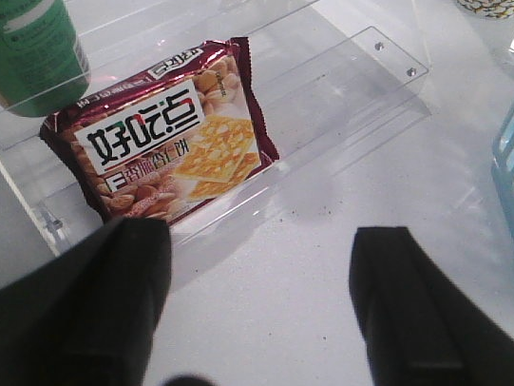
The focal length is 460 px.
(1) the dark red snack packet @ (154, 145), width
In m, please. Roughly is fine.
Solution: Just about 0.14 meters.
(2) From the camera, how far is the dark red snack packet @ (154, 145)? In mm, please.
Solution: Looks like 312 millimeters.
